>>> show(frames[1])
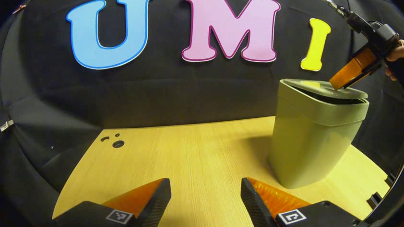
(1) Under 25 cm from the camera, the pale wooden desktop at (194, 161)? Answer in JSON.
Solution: {"estimate": false}
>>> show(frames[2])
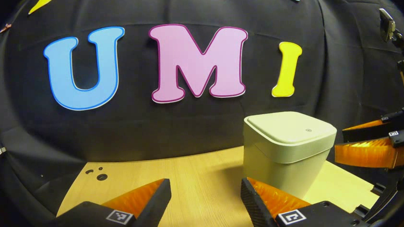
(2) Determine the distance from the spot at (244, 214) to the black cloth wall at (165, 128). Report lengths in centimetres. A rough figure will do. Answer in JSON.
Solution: {"estimate_cm": 44}
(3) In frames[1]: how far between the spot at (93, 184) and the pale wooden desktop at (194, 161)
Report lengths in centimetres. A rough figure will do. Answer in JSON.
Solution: {"estimate_cm": 33}
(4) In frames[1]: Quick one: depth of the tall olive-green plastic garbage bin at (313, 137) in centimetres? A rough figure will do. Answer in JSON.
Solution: {"estimate_cm": 24}
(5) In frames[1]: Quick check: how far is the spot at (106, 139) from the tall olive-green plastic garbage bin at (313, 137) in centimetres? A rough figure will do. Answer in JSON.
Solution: {"estimate_cm": 70}
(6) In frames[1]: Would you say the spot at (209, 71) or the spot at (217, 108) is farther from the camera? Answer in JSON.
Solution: {"estimate": "spot at (217, 108)"}
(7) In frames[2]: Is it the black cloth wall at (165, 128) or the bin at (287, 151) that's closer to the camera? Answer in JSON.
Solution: {"estimate": "bin"}
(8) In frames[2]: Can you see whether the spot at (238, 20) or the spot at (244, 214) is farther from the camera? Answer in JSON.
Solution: {"estimate": "spot at (238, 20)"}
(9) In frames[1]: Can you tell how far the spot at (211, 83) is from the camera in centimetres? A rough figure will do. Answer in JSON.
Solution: {"estimate_cm": 54}
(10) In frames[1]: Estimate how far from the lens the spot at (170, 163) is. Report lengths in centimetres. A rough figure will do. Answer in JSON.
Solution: {"estimate_cm": 45}
